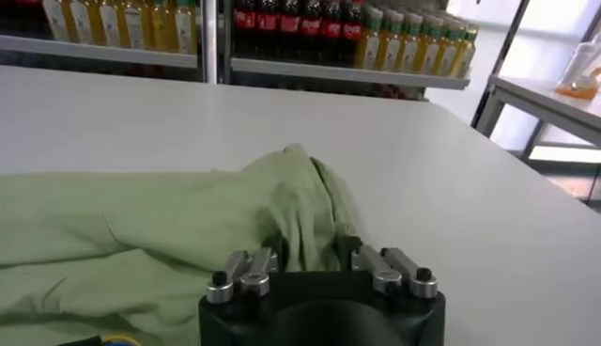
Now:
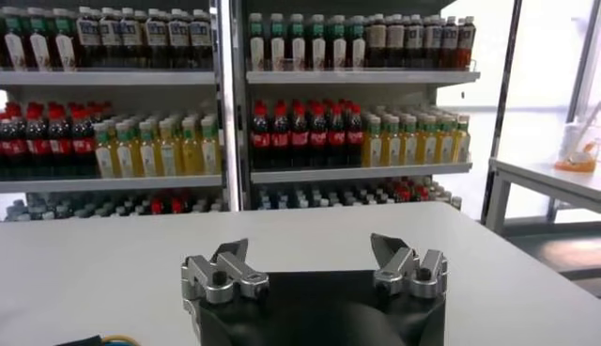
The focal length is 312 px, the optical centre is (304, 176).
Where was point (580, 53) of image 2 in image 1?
out of view
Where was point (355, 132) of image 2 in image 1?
[352, 25]
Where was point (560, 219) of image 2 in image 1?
[535, 155]
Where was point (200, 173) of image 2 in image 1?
[173, 50]
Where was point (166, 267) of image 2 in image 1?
[116, 125]
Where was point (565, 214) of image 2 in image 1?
[542, 151]
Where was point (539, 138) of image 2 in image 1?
[540, 69]
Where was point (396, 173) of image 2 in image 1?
[389, 80]
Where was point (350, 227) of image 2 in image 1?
[334, 113]
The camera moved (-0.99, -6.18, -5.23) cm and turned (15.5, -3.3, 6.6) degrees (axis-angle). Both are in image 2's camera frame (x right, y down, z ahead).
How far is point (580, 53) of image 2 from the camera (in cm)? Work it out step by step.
Same point in image 1: out of view, so can't triangulate
Depth by eye ≈ 186.6 cm
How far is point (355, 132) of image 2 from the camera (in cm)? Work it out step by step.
Same point in image 1: (352, 25)
Lens distortion: small
Without the rotation = (352, 25) rotated by (-15.5, 3.3, -6.6) degrees = (354, 113)
Disparity in y = 113 − 132 = -19 px
Pixels from centre = 113 − 176 = -63 px
Depth = (focal length × move down − pixels from centre × move ahead) ÷ disparity = (312 × (-6.18) − (-63) × (-5.23)) ÷ (-19) = (-1928.16 − 329.49) ÷ (-19) = -2257.65 ÷ (-19) = 118.8 cm
